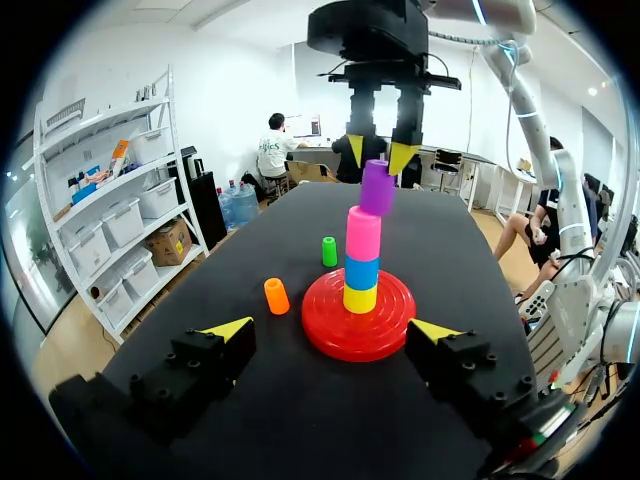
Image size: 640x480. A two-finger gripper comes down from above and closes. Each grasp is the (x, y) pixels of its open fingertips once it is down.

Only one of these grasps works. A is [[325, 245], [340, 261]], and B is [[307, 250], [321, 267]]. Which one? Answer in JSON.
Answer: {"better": "A", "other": "misses"}

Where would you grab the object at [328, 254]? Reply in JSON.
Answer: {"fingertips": [[313, 252], [345, 254]]}

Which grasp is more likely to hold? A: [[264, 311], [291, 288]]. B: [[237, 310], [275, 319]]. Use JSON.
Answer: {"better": "A", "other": "misses"}

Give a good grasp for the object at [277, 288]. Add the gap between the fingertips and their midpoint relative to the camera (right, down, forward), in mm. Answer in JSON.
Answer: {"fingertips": [[261, 303], [293, 294]], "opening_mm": 51, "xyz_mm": [-80, 84, 309]}

